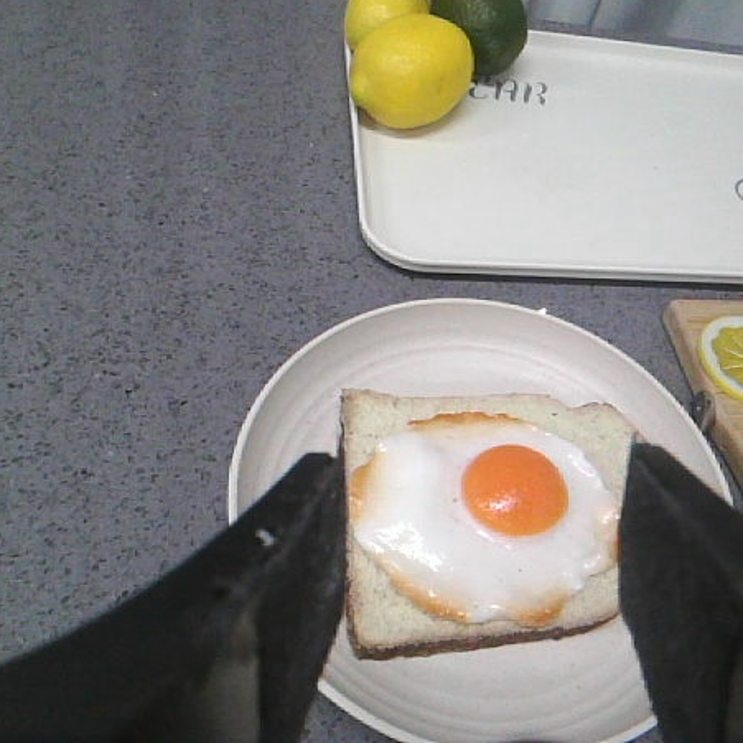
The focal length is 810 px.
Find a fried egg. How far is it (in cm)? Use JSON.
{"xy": [488, 519], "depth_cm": 30.5}
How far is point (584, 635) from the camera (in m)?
0.31
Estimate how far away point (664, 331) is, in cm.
43.4
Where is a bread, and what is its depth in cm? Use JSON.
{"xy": [389, 626], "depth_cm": 27.8}
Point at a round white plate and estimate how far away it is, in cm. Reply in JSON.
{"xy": [569, 689], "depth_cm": 28.9}
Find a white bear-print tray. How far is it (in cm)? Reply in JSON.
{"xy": [613, 158], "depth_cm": 54.1}
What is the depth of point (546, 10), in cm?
67.8
